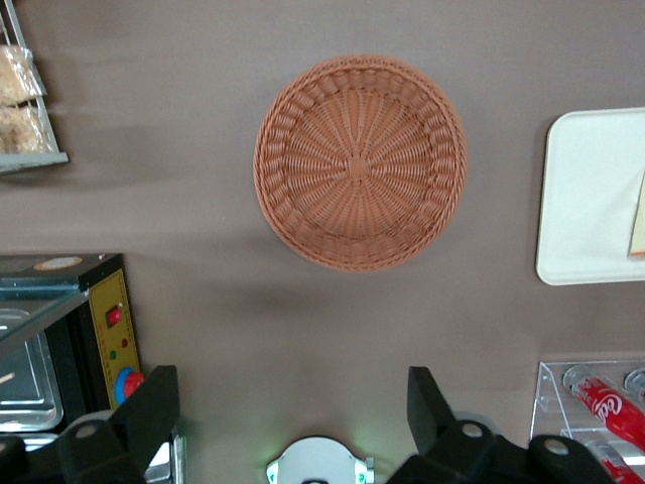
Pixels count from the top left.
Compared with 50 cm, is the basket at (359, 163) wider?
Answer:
no
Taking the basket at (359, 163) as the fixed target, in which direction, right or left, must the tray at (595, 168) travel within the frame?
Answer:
left
